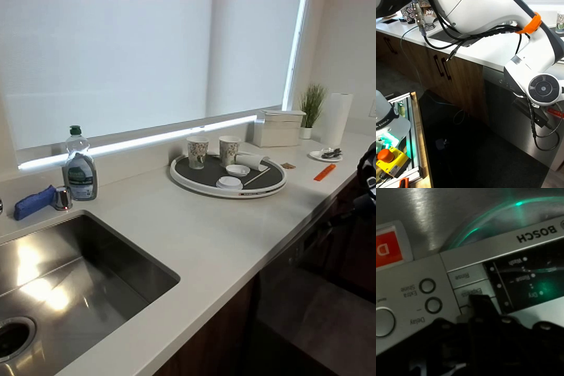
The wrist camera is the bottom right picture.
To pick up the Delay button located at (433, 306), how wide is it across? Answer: Roughly 1.3 centimetres.
